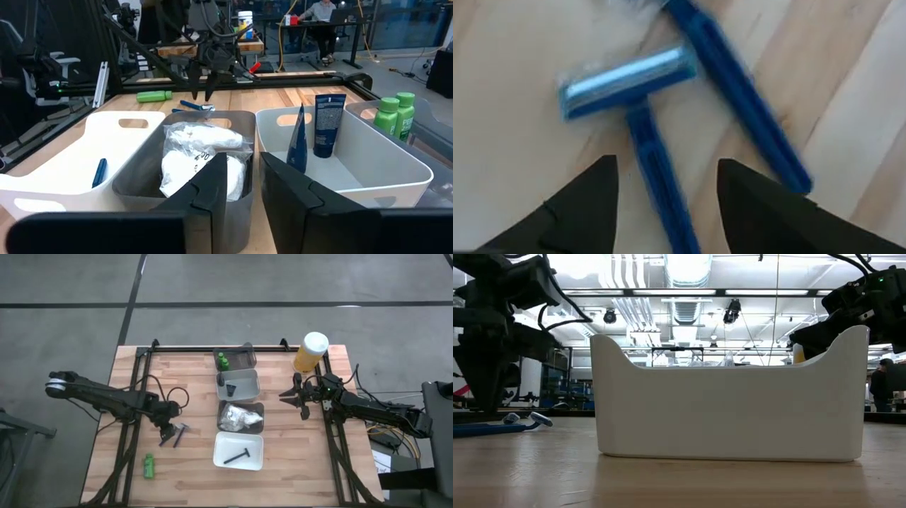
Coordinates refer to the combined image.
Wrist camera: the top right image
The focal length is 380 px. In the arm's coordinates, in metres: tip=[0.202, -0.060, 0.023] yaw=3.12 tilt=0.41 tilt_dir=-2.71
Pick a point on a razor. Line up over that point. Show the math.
Razor: at (643, 127)
Where the gripper would land: (644, 155)
Error right in the image ≈ 0.000 m
Error up in the image ≈ 0.010 m
Image right, in the arm's axes = (cos(yaw), sin(yaw)) = (cos(3.12), sin(3.12)) = (-1.000, 0.022)
Image up, in the arm's axes = (-sin(yaw), cos(yaw)) = (-0.022, -1.000)
Move = error right × image right + error up × image up = 0.000 × (-1.000, 0.022) + 0.010 × (-0.022, -1.000) = (0.000, -0.010) m
New position = tip + move = (0.202, -0.060) + (0.000, -0.010) = (0.202, -0.070) m
Distance to move = √(0.000² + (-0.010)²) = 0.010 m
Lined up before the move (within 0.02 m)? 0.010 < 0.02, so yes
